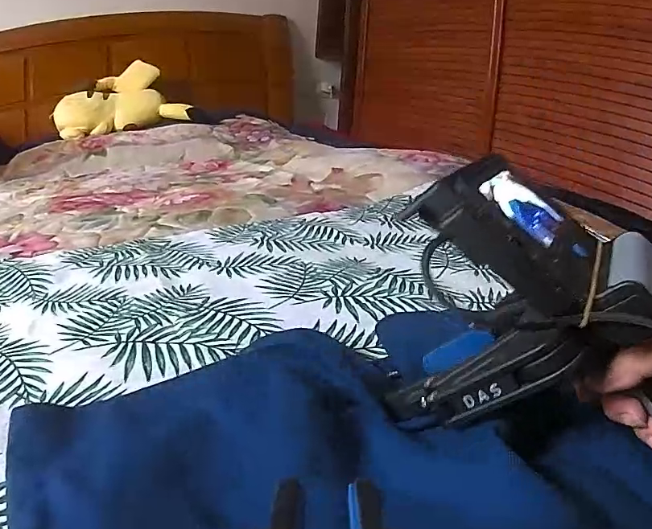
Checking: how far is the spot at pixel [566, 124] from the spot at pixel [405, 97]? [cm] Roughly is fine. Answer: 63 cm.
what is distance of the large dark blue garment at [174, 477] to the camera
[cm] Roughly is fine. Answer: 22 cm.
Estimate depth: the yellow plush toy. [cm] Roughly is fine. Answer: 152 cm.
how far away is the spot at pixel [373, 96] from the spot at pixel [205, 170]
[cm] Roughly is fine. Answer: 76 cm.
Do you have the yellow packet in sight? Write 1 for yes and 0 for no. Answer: 0
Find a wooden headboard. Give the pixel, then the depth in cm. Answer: [109, 51], 162 cm
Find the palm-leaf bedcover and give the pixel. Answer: [29, 317]
